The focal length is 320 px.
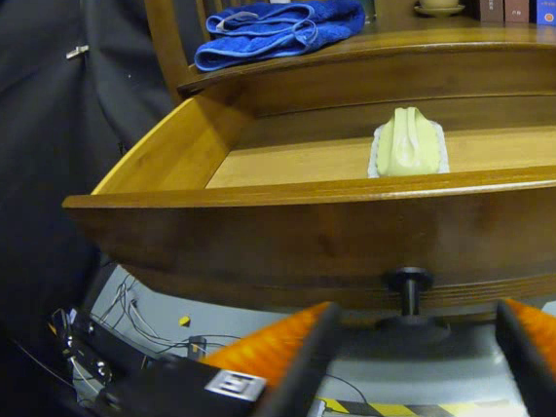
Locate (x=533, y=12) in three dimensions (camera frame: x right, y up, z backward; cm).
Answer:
(31.4, 32.0, -25.1)

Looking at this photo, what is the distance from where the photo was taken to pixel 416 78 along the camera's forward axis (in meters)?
0.351

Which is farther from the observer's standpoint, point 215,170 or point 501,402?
point 215,170

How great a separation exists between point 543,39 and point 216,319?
18.19 inches

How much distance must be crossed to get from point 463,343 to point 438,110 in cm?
31.1

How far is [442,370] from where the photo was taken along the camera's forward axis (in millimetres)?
193

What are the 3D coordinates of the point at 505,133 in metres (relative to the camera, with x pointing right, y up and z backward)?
(0.240, 0.093, -0.269)

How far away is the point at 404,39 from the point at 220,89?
0.798 feet

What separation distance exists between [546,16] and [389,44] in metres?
0.268

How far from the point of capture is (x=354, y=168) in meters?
0.316

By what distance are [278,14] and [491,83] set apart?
0.297 meters

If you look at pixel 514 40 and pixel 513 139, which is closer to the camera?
pixel 514 40

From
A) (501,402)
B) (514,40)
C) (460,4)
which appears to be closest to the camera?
(501,402)

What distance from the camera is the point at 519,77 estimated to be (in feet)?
0.953

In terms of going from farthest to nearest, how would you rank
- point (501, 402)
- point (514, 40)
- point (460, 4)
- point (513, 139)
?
point (460, 4) > point (513, 139) > point (514, 40) > point (501, 402)

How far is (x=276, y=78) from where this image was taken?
421 mm

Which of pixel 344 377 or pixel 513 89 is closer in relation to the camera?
pixel 344 377

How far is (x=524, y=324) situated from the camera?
0.088 meters

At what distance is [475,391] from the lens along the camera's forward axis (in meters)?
0.168

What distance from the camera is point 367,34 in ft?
1.084

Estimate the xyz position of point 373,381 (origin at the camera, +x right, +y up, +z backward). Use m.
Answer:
(0.056, -0.157, -0.210)

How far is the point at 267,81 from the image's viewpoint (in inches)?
16.87

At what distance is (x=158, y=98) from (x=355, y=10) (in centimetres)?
99.4
